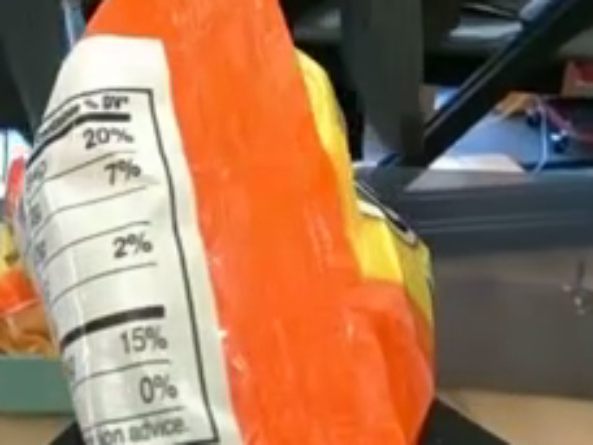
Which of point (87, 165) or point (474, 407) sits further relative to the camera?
point (474, 407)

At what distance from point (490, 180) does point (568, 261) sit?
7.6cm

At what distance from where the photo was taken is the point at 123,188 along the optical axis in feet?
0.261

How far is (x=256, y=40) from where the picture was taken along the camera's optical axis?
0.090m

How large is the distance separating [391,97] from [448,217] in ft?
1.454

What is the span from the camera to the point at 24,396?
456 mm

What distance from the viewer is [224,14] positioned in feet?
0.299

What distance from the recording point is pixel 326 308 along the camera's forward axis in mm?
78

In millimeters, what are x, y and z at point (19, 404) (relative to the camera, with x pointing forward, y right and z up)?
(459, -158, -104)

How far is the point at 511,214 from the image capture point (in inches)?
23.16

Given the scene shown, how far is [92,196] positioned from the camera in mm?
79

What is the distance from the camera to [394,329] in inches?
3.18

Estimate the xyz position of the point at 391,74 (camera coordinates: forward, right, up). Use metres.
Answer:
(0.156, 0.016, 0.026)

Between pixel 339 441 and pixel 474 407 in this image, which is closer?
pixel 339 441

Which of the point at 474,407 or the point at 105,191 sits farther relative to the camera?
the point at 474,407

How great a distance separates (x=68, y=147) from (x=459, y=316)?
1.375 feet

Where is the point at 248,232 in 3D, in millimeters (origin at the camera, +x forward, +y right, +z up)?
(79, -5, -1)

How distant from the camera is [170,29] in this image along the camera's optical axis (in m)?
0.089

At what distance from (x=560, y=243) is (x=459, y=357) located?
14.1 cm

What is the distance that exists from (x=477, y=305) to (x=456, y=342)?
26 mm
